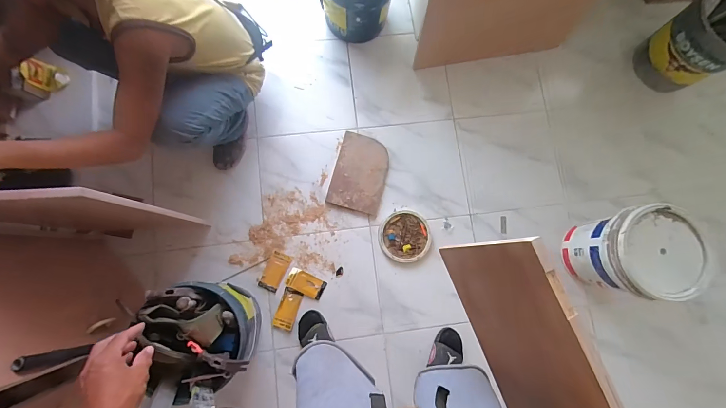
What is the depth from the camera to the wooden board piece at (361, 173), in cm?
127.4
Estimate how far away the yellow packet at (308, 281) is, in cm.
117.5
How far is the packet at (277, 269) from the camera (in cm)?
118.1
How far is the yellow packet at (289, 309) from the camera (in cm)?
115.8
